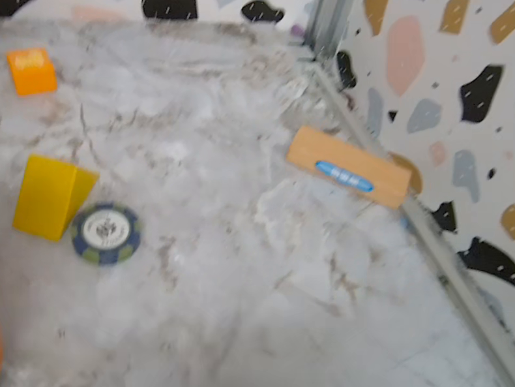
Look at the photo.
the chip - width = 4.2 cm
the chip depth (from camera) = 25.7 cm
